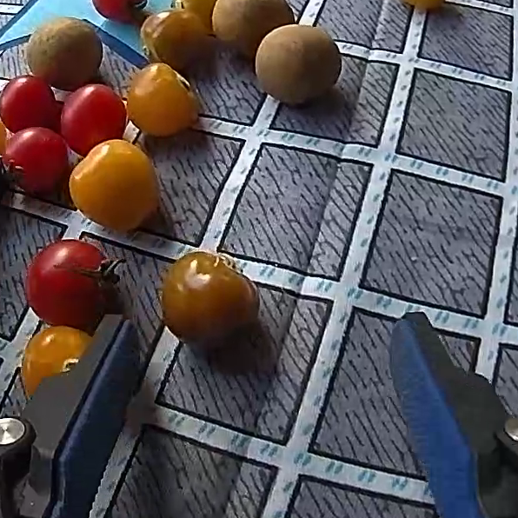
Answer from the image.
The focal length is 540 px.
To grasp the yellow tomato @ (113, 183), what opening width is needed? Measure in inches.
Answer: 0.9 inches
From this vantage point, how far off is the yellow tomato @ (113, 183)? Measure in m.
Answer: Around 0.133 meters.
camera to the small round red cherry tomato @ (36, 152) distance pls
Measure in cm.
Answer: The depth is 14.7 centimeters.
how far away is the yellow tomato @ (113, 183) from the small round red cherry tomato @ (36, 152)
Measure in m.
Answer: They're about 0.033 meters apart.
